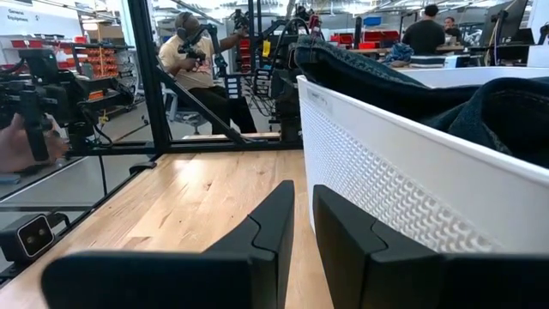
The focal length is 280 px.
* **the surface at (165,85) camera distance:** 73.3 centimeters
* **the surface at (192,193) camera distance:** 54.2 centimeters
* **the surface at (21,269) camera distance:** 35.5 centimeters
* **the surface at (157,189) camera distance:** 56.6 centimeters
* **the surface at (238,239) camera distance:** 6.3 centimeters
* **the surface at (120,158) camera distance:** 78.8 centimeters
